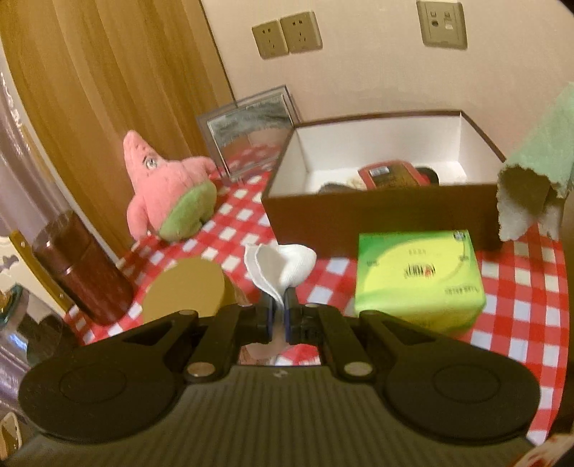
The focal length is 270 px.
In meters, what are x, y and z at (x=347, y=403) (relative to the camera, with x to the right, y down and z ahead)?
(0.014, 0.037, 0.047)

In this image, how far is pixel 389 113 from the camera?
43.6 cm

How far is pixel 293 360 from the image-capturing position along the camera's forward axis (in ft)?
0.936

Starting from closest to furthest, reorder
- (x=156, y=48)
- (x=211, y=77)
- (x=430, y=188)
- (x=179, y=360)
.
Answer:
(x=179, y=360) < (x=430, y=188) < (x=156, y=48) < (x=211, y=77)

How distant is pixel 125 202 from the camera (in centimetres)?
51.5

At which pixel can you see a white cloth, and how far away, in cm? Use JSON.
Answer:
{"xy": [278, 268], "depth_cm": 14.4}

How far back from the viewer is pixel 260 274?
134 mm

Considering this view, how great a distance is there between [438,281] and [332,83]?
47.3cm

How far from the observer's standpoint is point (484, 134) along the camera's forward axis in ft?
1.037

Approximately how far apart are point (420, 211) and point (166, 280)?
29.0 centimetres

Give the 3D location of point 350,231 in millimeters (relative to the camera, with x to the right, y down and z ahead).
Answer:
(90, 5, 335)

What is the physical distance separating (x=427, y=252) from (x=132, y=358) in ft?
0.868

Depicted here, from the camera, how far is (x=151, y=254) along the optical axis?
0.505 m

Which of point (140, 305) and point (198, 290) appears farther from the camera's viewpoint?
point (140, 305)

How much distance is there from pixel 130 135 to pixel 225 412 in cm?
56.9

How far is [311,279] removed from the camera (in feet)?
1.200

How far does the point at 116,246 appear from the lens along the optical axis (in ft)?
1.704

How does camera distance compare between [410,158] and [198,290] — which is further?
[410,158]
